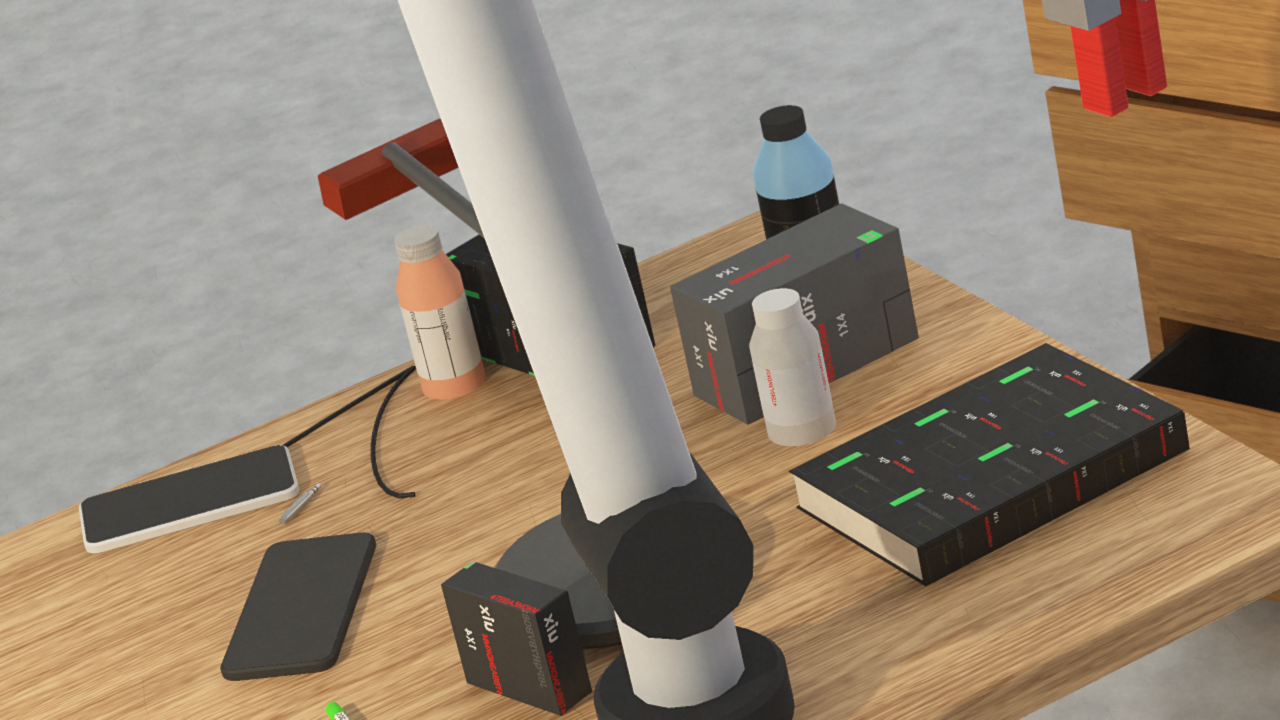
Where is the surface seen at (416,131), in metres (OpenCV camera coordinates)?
(-0.136, -0.139, 2.160)

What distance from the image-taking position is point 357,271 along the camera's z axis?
449.5cm

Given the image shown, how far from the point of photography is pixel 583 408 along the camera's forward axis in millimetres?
1852

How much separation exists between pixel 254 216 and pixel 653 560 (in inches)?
113.97

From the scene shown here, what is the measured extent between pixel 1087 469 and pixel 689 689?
0.315 meters

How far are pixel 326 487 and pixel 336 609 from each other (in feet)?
0.569

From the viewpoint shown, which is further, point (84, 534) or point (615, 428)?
point (84, 534)

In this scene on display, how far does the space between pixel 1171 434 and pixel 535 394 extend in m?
0.461

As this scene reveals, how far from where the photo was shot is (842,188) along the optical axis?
4.425 meters

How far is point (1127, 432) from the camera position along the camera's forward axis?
83.53 inches

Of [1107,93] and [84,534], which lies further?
[84,534]

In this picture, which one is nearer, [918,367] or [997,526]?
[997,526]

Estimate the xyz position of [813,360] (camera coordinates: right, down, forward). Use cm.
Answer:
(10.9, 0.0, 222.2)

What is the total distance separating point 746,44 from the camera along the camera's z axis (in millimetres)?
4893

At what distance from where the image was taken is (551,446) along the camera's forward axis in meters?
2.307

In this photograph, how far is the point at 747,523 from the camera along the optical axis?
217.0 cm

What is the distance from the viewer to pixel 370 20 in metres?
5.260
